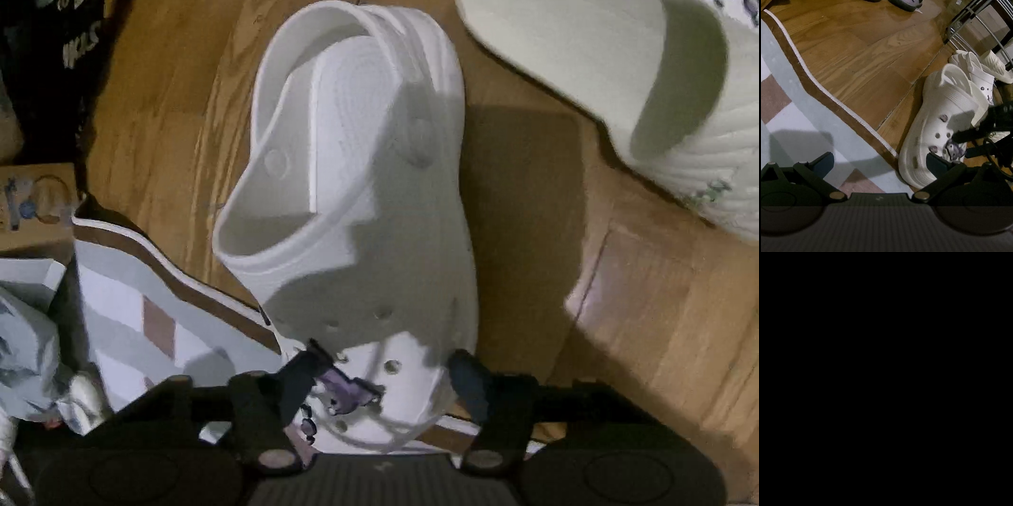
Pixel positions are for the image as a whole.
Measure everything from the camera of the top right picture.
What's farther from the viewpoint: the metal shoe rack at (988, 28) or the checked rug at (761, 77)?
The metal shoe rack

If I'm looking through this camera, how far away is point (771, 69)?
17.4 centimeters

Quick check: how far is point (836, 92) from the matching clog at (980, 81)?
39.4 centimeters

